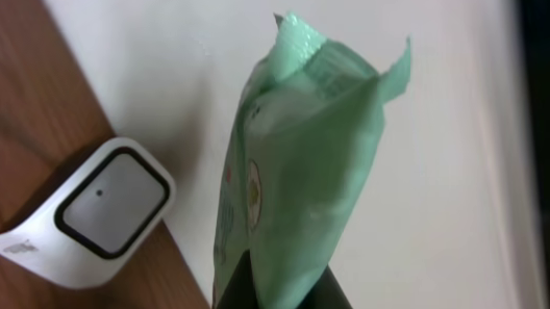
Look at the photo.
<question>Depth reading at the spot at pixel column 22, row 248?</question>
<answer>10.2 inches</answer>
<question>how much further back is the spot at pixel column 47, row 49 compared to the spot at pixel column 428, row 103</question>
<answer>2.0 inches</answer>
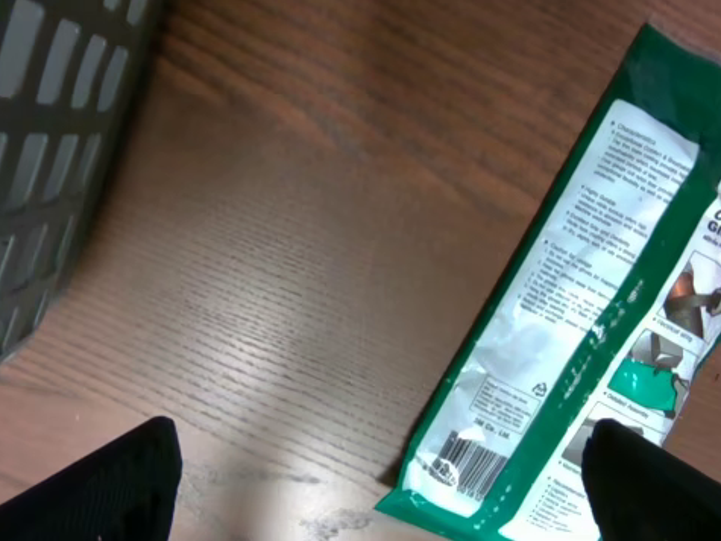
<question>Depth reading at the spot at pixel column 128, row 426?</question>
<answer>11.3 inches</answer>
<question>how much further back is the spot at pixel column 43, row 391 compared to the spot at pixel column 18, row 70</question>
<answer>5.8 inches</answer>
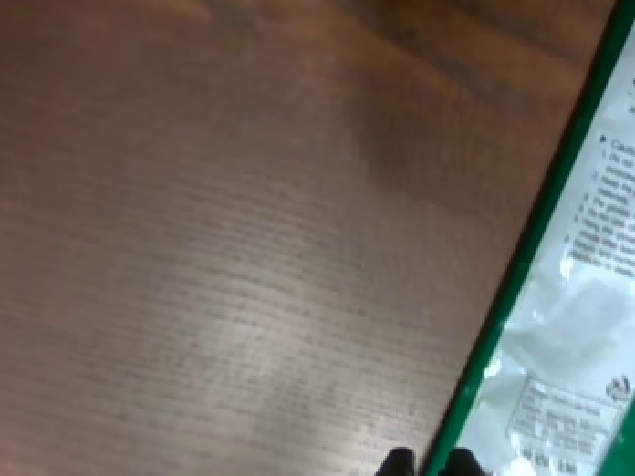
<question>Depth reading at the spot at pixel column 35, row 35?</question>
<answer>7.4 inches</answer>
